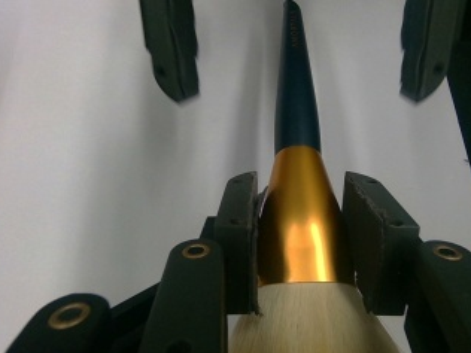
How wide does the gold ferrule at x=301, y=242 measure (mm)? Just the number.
21
